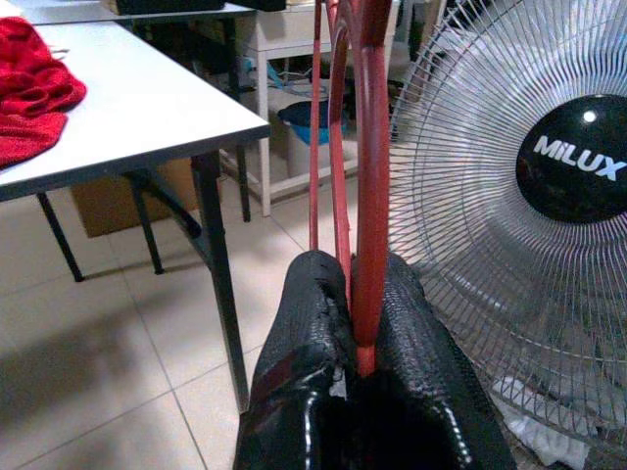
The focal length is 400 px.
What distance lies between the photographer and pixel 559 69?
303 millimetres

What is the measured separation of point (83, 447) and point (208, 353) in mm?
315

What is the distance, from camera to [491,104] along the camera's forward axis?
345 millimetres

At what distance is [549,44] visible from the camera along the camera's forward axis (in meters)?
0.308

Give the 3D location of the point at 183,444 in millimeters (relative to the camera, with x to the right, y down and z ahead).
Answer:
(-276, 461, 858)

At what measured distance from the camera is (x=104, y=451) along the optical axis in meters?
0.843

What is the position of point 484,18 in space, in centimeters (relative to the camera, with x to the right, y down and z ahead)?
(14.9, -18.5, 33.5)

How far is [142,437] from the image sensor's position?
865mm

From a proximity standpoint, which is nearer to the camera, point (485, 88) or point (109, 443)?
point (485, 88)

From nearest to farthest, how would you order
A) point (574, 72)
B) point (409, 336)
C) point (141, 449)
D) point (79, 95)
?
point (409, 336) → point (574, 72) → point (79, 95) → point (141, 449)

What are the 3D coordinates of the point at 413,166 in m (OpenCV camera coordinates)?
(0.105, -0.067, 0.401)

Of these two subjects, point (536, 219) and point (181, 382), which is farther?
point (181, 382)

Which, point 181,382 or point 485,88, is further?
point 181,382

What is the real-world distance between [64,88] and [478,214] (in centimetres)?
48.8

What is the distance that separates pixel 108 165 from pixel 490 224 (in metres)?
0.365

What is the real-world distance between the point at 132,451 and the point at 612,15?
3.383ft

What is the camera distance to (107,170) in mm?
382

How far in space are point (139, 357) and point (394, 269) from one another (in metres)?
1.068

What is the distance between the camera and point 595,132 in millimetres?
282

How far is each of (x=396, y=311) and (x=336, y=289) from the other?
0.039ft

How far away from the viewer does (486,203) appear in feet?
1.176

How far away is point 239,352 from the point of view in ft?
2.452

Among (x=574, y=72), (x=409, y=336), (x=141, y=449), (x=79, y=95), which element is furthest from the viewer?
(x=141, y=449)
